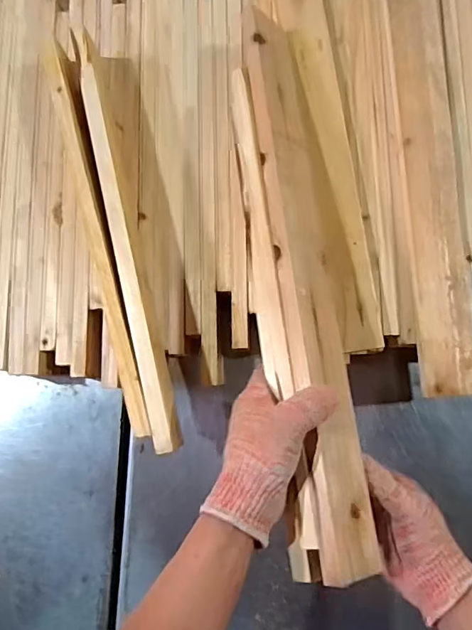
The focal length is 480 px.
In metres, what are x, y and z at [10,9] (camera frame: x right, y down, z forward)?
(-0.297, -0.401, 0.629)

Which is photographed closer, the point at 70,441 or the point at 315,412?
the point at 315,412

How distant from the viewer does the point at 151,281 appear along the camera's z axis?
0.568 m

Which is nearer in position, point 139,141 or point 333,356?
point 333,356

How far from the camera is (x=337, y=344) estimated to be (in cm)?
45.9

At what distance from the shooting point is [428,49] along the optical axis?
56.8cm

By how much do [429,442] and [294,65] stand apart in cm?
47.8

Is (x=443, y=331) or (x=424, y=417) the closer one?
(x=443, y=331)

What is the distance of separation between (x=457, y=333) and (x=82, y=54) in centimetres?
52.4

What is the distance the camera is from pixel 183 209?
1.909 feet

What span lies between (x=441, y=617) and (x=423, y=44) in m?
0.606

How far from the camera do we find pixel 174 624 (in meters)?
0.338

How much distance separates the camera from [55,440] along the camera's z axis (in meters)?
0.606

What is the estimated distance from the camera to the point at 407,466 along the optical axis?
57.6 centimetres

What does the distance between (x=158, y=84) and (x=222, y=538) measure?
528 millimetres

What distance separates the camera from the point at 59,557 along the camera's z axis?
578 millimetres

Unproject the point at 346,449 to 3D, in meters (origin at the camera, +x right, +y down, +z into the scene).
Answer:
(0.098, 0.119, 0.423)

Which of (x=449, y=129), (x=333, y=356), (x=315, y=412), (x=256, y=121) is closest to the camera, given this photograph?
(x=315, y=412)

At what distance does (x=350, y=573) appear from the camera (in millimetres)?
377

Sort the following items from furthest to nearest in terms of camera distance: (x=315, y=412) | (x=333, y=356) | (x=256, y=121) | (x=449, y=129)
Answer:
(x=449, y=129) > (x=256, y=121) > (x=333, y=356) > (x=315, y=412)

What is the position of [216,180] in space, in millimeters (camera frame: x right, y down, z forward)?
(-24, -164, 585)

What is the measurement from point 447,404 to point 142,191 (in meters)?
0.451

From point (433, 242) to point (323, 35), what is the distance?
286 millimetres
